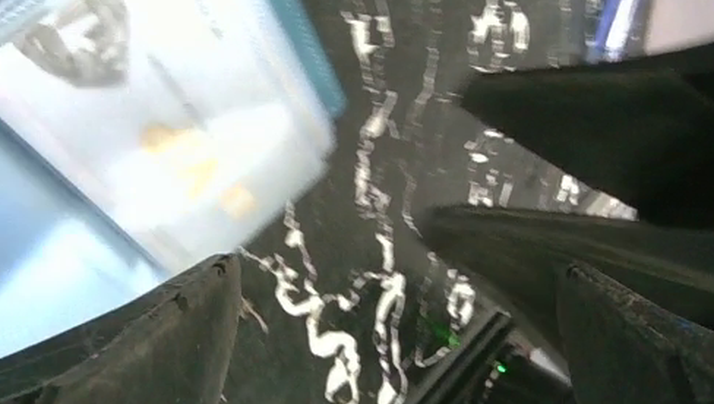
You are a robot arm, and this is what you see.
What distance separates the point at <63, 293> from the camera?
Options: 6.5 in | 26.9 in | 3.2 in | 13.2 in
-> 6.5 in
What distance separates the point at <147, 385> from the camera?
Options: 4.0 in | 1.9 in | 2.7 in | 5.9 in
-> 4.0 in
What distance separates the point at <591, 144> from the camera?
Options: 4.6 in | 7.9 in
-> 7.9 in
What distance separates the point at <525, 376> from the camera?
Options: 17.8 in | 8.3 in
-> 17.8 in
